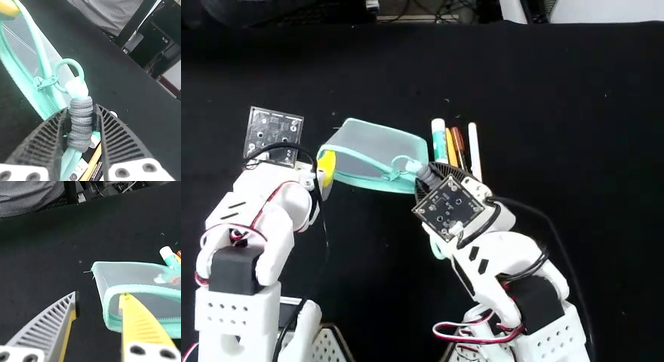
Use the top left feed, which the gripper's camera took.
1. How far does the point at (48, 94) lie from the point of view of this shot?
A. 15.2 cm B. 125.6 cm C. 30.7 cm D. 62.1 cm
A
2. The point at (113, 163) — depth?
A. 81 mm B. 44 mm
A
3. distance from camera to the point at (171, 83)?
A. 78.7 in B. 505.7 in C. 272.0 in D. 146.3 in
A
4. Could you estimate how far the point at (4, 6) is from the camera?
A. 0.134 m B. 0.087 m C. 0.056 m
A
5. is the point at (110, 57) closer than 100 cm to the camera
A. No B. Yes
B
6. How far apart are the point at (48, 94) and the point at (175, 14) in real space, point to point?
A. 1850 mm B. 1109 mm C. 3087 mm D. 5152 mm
A
